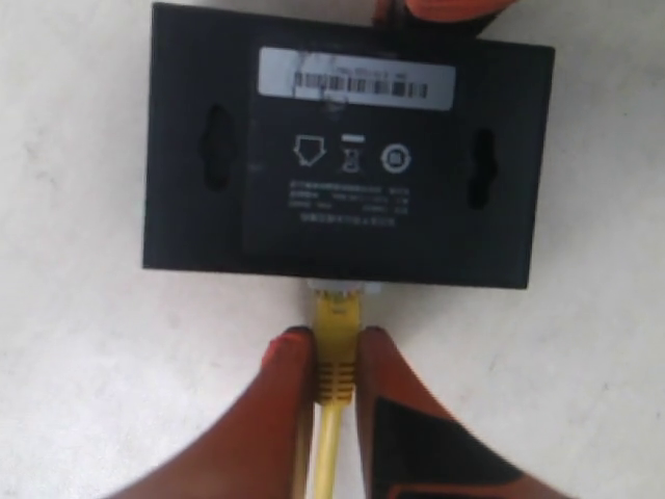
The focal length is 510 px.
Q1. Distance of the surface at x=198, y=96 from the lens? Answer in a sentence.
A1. In camera coordinates, the surface at x=198, y=96 has a depth of 10 centimetres.

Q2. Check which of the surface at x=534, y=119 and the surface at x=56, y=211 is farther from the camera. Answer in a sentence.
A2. Of the surface at x=534, y=119 and the surface at x=56, y=211, the more remote from the camera is the surface at x=56, y=211.

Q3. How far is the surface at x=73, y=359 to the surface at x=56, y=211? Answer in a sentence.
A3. A straight line from the surface at x=73, y=359 to the surface at x=56, y=211 would be 4 centimetres long.

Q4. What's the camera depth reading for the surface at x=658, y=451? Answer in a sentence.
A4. The depth of the surface at x=658, y=451 is 15 centimetres.

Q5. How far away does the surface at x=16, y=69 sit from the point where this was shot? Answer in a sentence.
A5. The depth at the surface at x=16, y=69 is 13 centimetres.

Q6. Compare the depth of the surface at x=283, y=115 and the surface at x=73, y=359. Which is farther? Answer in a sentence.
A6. Comparing the surface at x=283, y=115 with the surface at x=73, y=359, the object at greater depth is the surface at x=73, y=359.

